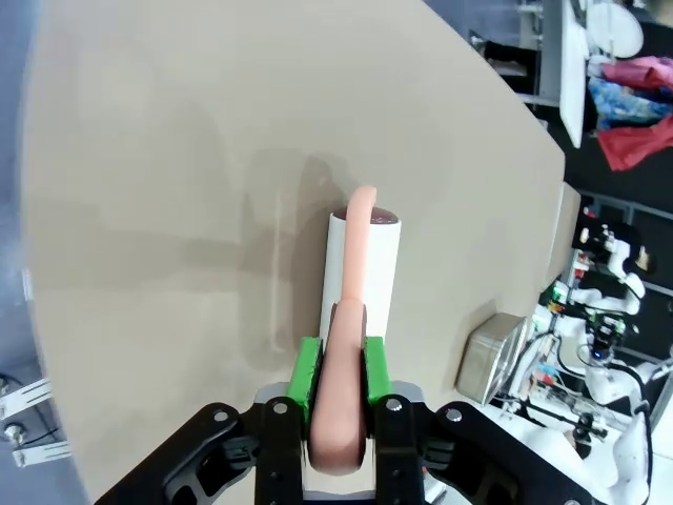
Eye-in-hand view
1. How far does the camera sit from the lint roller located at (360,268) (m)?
0.173 meters
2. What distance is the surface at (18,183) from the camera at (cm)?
10.9 centimeters
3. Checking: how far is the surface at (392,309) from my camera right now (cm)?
34.6 centimeters
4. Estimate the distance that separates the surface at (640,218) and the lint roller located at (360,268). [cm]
478.5 centimeters
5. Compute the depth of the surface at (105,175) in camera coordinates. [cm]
13.6 centimeters
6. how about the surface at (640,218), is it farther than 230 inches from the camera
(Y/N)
N
